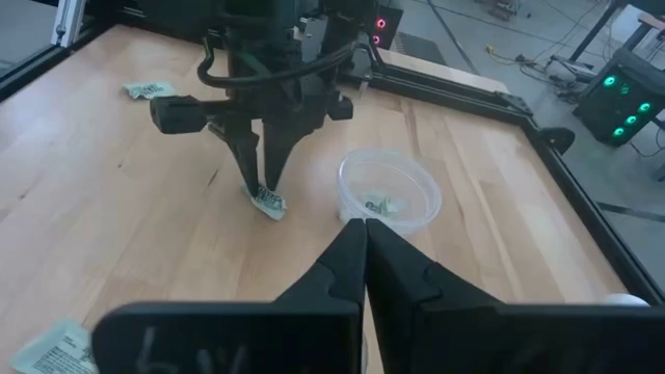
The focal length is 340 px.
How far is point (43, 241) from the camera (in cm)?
25.8
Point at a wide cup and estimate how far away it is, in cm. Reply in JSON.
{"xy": [390, 189], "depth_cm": 38.6}
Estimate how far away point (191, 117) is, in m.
0.27
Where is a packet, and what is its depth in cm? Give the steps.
Position in the image: (268, 203)
Edge pixels: (258, 194), (284, 213)
Size in pixels = √((284 − 258)² + (213 − 194)²) = 32 px
True size ≈ 3.2 cm
Depth = focal length × true size / size in pixels = 340 × 3.2 / 32 = 34.0 cm
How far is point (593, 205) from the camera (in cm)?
46.9
